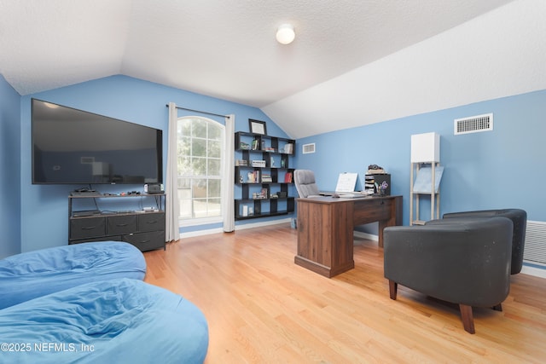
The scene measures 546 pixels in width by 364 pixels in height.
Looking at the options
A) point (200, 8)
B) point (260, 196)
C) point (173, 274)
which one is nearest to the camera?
point (200, 8)

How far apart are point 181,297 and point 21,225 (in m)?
2.78

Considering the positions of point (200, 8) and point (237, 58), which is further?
point (237, 58)

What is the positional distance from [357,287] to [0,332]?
2.45m

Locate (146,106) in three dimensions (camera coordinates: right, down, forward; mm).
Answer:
(-2127, -1261, 3627)

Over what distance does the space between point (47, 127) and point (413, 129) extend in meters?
4.99

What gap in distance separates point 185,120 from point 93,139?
1609mm

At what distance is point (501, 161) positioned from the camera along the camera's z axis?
107 inches

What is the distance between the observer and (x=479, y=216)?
2.27 meters

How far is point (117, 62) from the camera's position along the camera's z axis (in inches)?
117

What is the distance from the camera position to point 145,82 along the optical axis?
3.62 m

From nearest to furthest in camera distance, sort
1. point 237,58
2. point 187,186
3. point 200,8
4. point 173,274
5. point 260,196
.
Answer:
point 200,8 < point 173,274 < point 237,58 < point 187,186 < point 260,196

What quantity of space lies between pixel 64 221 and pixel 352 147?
192 inches

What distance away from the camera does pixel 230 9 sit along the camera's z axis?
2.08m

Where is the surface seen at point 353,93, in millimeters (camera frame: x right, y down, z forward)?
(1364, -1501, 3654)

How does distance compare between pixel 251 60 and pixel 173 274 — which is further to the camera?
pixel 251 60

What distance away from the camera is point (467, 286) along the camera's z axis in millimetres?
1486

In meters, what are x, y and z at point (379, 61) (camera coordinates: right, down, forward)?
(1.47, -1.67, 2.99)

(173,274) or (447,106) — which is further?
(447,106)

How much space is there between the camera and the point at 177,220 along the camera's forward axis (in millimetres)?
3762

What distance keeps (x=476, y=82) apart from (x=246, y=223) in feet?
14.4

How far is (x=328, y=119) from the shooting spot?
4.51m

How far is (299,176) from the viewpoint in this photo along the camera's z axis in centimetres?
386
